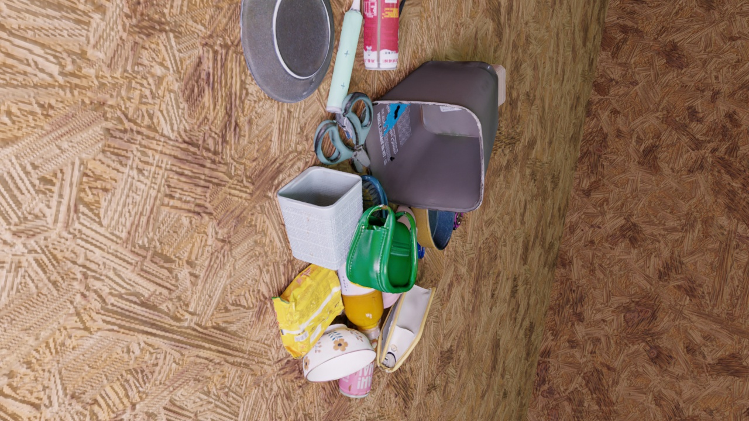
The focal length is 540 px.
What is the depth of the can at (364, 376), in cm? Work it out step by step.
Edge pixels: (364, 330), (352, 398)
Physical size ≈ 12.0 cm
Apparent size = √((364 − 352)² + (398 − 330)²) = 69 px
Distance from the camera = focal length × physical size / apparent size = 540 × 12.0 / 69 = 93.9 cm
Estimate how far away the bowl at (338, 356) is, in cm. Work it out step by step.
Edge pixels: (302, 359), (375, 359)
Physical size ≈ 11.3 cm
Apparent size = 375 − 302 = 73 px
Distance from the camera = focal length × physical size / apparent size = 540 × 11.3 / 73 = 83.6 cm
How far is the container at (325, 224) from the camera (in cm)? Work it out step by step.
Edge pixels: (321, 166), (321, 266)
Physical size ≈ 13.9 cm
Apparent size = 266 − 166 = 100 px
Distance from the camera = focal length × physical size / apparent size = 540 × 13.9 / 100 = 75.1 cm
